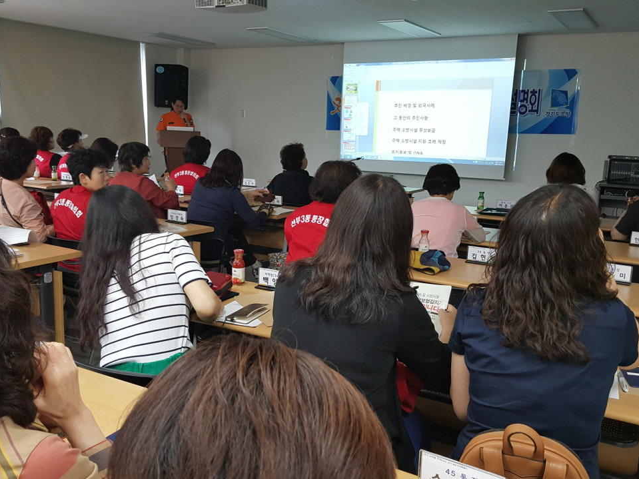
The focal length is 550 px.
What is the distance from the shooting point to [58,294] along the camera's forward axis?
3.34 metres

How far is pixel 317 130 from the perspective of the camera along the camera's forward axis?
890cm

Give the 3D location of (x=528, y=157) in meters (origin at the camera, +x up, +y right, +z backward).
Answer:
(1.10, 2.79, -7.53)

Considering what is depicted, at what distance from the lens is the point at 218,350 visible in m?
0.50

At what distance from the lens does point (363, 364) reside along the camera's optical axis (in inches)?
60.6

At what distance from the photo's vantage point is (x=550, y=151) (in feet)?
24.3

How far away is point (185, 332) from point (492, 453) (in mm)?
1303

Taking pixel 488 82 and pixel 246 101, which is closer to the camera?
pixel 488 82

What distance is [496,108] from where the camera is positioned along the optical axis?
24.1 ft

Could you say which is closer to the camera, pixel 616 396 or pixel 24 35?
pixel 616 396

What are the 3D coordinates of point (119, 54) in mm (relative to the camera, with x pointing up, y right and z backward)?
(2957, -3192, -8698)

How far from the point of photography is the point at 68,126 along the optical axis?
317 inches

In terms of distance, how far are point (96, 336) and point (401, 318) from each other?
117 centimetres

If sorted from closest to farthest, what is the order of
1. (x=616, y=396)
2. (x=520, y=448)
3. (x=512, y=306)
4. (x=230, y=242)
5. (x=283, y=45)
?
(x=520, y=448) → (x=512, y=306) → (x=616, y=396) → (x=230, y=242) → (x=283, y=45)

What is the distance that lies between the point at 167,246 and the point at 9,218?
2.16 meters

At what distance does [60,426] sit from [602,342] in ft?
4.19

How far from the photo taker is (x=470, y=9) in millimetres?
5692

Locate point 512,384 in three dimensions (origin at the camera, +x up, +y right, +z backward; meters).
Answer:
(-0.38, 0.50, -1.45)

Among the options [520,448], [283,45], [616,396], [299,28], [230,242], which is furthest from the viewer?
[283,45]

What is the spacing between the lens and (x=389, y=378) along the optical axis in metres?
1.60

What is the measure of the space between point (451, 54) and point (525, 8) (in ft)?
6.43

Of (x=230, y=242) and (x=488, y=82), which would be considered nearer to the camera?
(x=230, y=242)

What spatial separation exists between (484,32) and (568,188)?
20.5 feet
